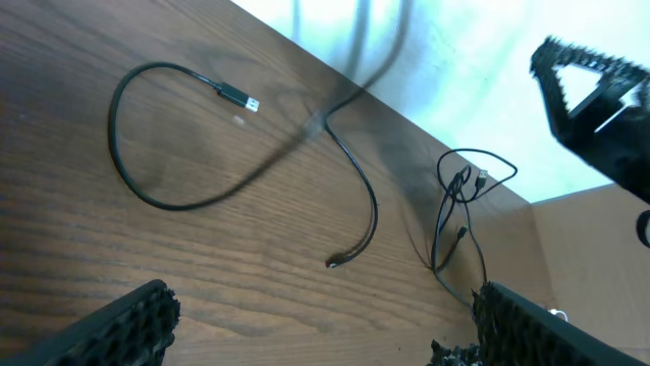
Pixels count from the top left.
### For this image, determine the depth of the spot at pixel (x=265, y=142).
around 0.353 meters

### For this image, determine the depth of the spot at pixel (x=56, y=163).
around 0.219 meters

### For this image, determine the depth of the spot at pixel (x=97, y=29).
around 0.265 meters

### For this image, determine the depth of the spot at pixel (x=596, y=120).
around 0.236 meters

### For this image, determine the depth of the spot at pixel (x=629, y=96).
around 0.229 meters

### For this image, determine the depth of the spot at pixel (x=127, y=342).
around 0.075 meters

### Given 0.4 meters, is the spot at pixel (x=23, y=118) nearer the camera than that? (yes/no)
yes

